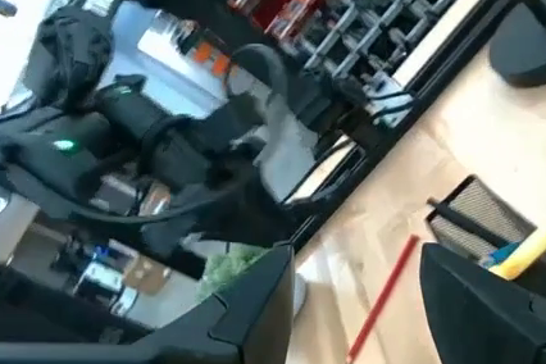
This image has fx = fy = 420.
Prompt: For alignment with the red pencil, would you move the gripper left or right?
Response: right

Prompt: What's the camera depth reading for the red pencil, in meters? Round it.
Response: 0.49 m

